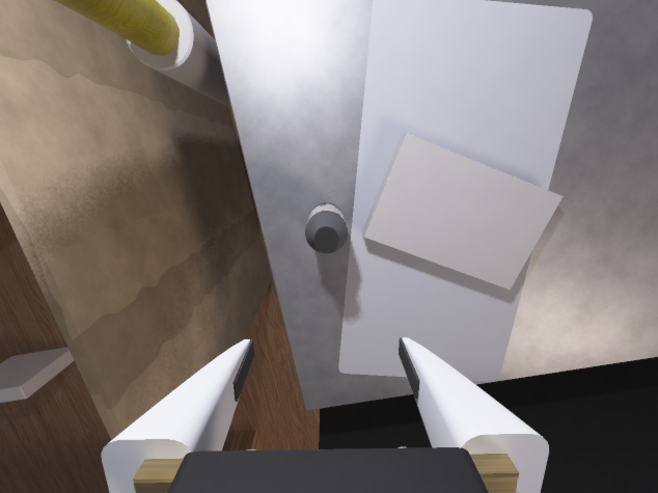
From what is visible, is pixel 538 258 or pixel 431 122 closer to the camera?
pixel 431 122

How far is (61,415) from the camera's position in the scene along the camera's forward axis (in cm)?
155.8

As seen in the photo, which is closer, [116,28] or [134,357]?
[116,28]

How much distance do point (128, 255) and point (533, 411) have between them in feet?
2.90

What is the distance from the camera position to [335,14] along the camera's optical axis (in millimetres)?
424

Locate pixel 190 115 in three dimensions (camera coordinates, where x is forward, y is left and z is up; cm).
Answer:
(81.6, 35.8, 33.6)

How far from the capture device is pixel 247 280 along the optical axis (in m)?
1.04

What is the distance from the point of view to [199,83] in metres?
0.51

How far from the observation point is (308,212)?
0.50 metres

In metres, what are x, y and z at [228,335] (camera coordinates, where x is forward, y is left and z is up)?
(0.815, 0.259, -0.231)

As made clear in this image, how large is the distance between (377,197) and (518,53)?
0.27m

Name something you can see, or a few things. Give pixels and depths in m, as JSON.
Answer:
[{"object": "bottle", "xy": [326, 228], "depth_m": 0.375}, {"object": "box", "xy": [458, 212], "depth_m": 0.464}]

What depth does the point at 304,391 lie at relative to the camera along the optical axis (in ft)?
1.93

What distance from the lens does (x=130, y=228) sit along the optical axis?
50.5 centimetres

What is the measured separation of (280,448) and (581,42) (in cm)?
187.6

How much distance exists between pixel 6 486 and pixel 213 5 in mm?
2562

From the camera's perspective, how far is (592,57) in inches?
17.33

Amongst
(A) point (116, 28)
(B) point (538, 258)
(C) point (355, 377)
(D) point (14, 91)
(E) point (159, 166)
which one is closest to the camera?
(A) point (116, 28)
